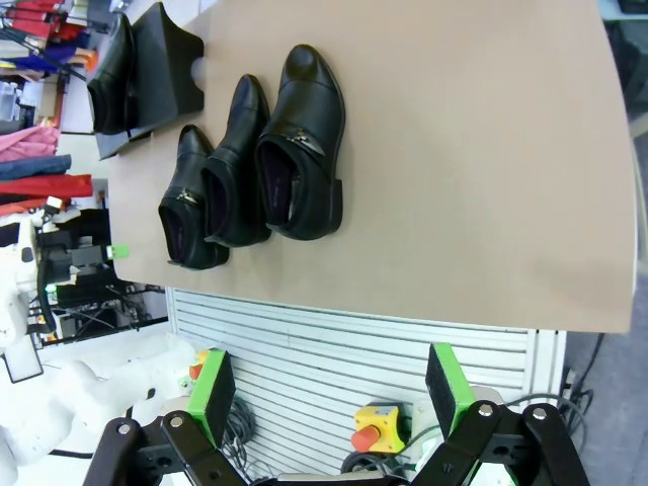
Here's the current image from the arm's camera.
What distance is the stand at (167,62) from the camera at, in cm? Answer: 57.4 cm, roughly.
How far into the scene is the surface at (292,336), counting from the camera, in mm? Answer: About 755 mm.
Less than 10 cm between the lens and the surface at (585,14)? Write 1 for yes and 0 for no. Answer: 0
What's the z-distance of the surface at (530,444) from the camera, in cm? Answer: I'd estimate 8.1 cm.
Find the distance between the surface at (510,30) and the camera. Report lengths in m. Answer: Roughly 0.317 m from the viewpoint.
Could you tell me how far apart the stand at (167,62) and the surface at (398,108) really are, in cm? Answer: Around 44.5 cm, point to point.
